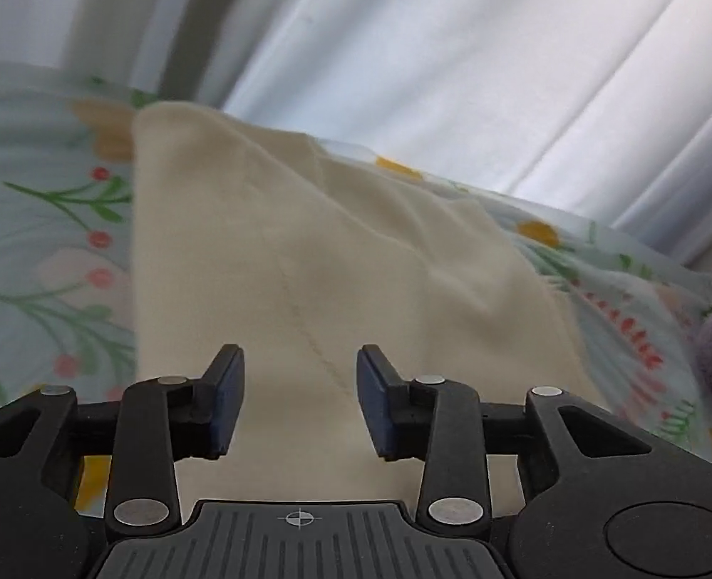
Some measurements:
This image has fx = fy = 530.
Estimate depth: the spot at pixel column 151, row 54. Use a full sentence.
Along the camera's viewing axis, the spot at pixel column 151, row 54 is 358 mm out.
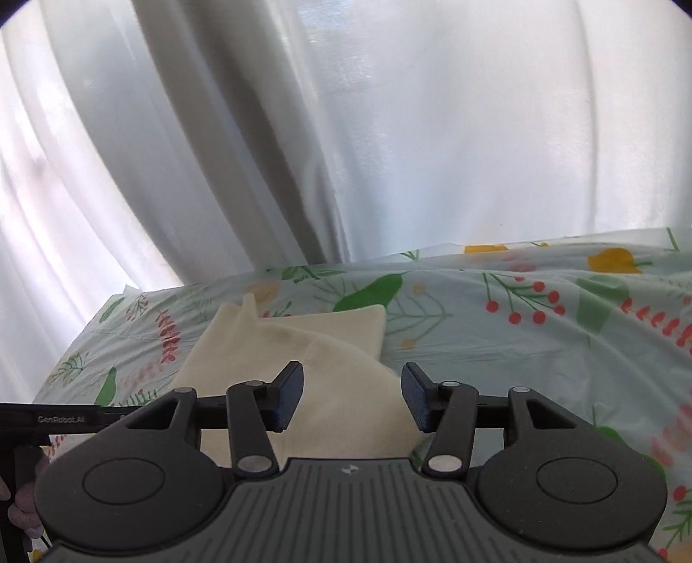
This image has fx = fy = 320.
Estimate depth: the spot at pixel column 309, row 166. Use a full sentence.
Along the camera's viewing axis, the spot at pixel column 309, row 166 is 363 mm out.
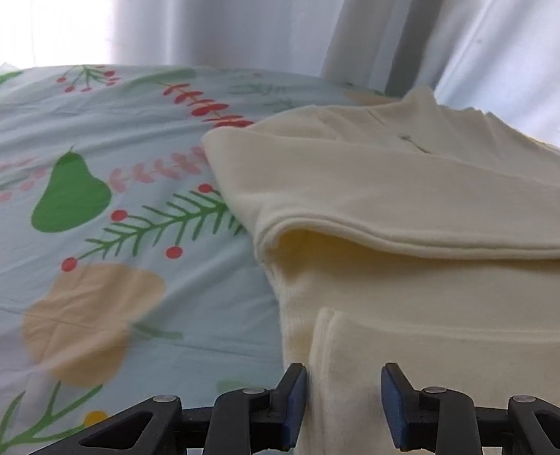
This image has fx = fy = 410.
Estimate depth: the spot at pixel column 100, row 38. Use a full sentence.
Along the camera's viewing axis, the spot at pixel column 100, row 38 is 443 mm out.
